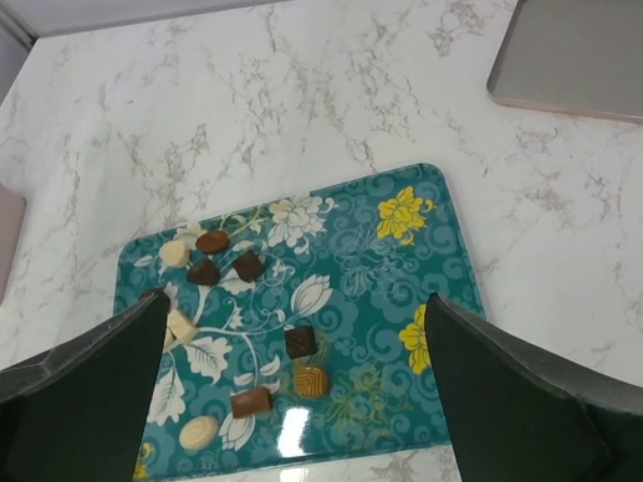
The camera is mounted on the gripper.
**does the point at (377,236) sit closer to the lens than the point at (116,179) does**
yes

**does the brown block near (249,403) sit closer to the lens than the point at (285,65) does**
yes

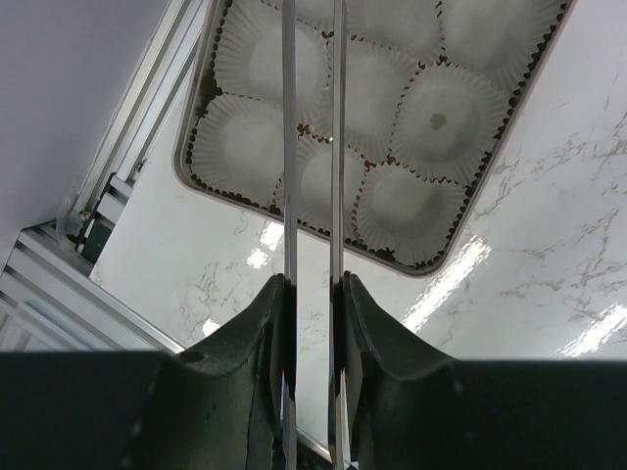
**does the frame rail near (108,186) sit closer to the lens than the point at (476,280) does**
no

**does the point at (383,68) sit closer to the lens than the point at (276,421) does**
no

